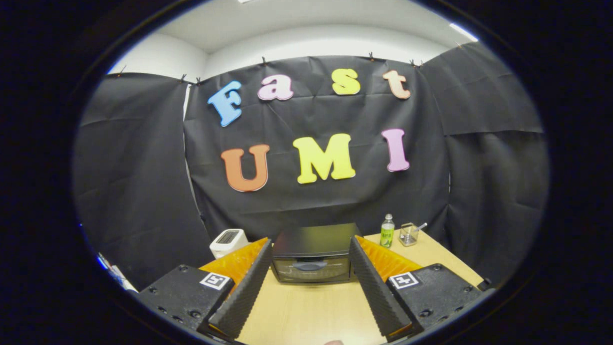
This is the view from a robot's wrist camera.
### Quick one: depth of point column 324, row 137? In cm, please. Answer in a sentence.
The z-distance from the camera to point column 324, row 137 is 98.6 centimetres.

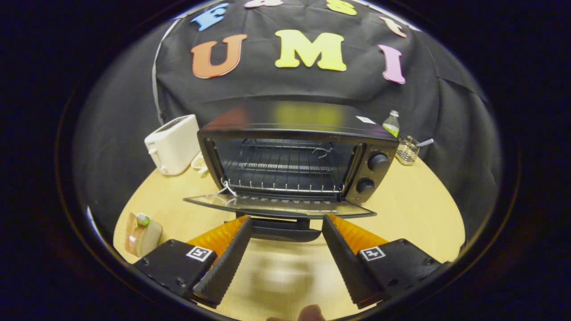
### Quick one: depth of point column 376, row 174? In cm, please. Answer in a sentence.
The z-distance from the camera to point column 376, row 174 is 21.4 centimetres.

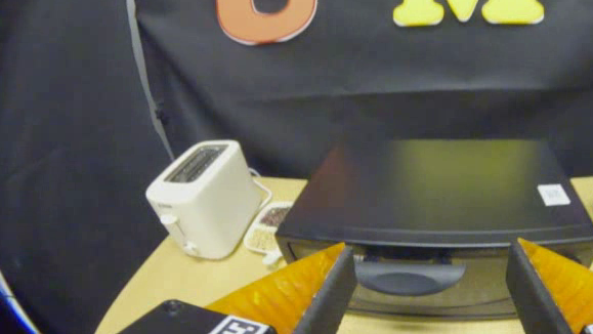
### Quick one: depth of point column 357, row 178? In cm, please. Answer in a sentence.
The z-distance from the camera to point column 357, row 178 is 40.4 centimetres.

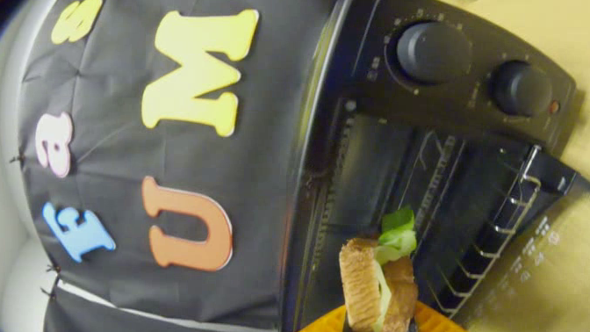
### Quick one: depth of point column 377, row 55? In cm, please. Answer in a sentence.
The z-distance from the camera to point column 377, row 55 is 10.9 centimetres.

